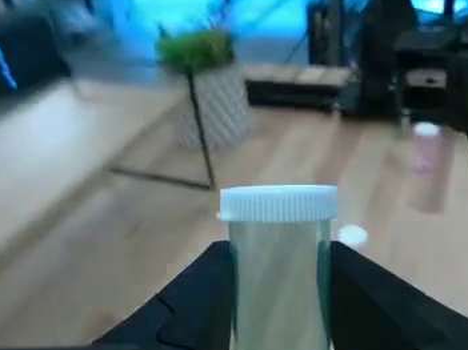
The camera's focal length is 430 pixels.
**Question:** Estimate the physical length of the white cap at x=264, y=202 from the picture. Use inches. A rough figure will do. Format: JSON
**Answer:** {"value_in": 1}

**Question:** Looking at this photo, what's the depth of the white cap at x=264, y=202? Use inches. A rough figure will do. Format: JSON
**Answer:** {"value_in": 4}

